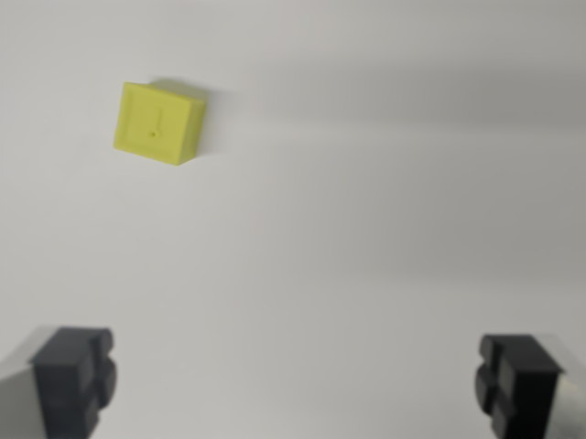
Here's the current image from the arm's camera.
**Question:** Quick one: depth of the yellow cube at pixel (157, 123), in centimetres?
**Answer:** 37.9 centimetres

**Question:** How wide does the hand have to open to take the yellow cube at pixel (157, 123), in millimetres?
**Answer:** 68 millimetres

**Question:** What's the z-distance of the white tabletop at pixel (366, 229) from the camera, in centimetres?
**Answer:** 44.9 centimetres

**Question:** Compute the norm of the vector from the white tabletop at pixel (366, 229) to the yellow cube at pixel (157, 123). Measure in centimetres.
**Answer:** 21.1 centimetres

